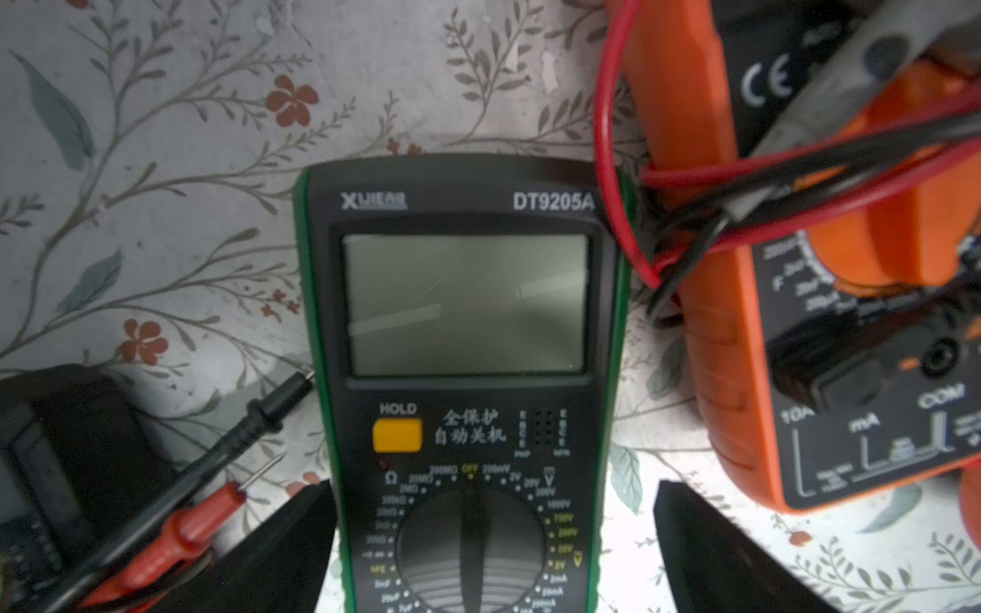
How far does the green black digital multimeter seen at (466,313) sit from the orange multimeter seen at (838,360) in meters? 0.085
